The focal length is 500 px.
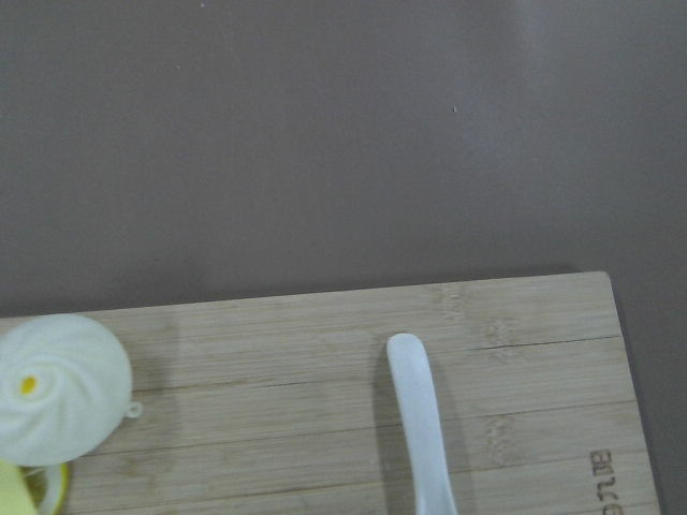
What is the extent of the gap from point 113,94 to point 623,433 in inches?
12.30

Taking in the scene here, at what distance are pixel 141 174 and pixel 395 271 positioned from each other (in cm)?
14.3

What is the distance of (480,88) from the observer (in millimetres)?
292

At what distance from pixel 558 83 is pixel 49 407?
0.306 meters

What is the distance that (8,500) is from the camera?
197mm

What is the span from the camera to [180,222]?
10.17 inches

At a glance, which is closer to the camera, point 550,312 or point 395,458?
point 395,458

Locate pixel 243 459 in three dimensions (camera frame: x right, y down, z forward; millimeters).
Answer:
(-44, 86, 216)

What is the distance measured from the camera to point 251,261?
256 millimetres

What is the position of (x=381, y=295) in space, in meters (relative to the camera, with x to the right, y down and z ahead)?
(0.018, 0.017, 0.241)

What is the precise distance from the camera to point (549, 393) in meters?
0.235

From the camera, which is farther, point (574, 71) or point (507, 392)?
point (574, 71)

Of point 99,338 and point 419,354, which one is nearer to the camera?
point 99,338

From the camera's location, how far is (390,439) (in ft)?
0.736

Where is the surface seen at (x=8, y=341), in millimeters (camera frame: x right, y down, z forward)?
(-129, 31, 191)

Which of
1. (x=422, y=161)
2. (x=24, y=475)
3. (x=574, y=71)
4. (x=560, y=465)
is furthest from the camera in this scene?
(x=574, y=71)

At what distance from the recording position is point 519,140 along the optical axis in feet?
0.935

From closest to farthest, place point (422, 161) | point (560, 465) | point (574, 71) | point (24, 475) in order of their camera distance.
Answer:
1. point (24, 475)
2. point (560, 465)
3. point (422, 161)
4. point (574, 71)

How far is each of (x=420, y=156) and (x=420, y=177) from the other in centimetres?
1.3

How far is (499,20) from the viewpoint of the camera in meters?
0.305

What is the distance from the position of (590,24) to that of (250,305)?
270 mm

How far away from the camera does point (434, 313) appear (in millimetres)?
241

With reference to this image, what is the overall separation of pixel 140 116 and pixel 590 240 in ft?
0.837
